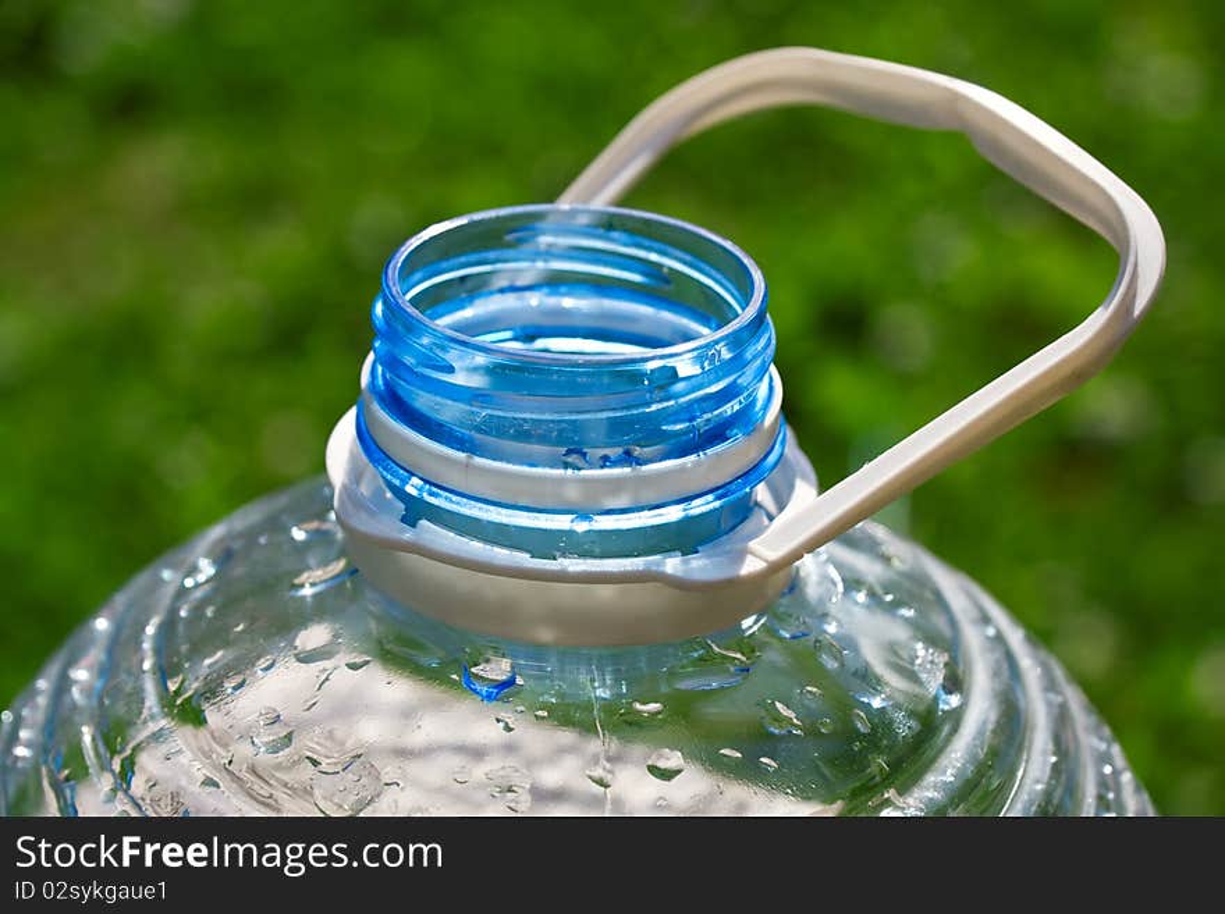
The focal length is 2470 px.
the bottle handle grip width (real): 62mm
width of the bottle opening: 47mm
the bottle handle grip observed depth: 302mm
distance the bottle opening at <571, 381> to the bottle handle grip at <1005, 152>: 63mm
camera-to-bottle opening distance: 281mm
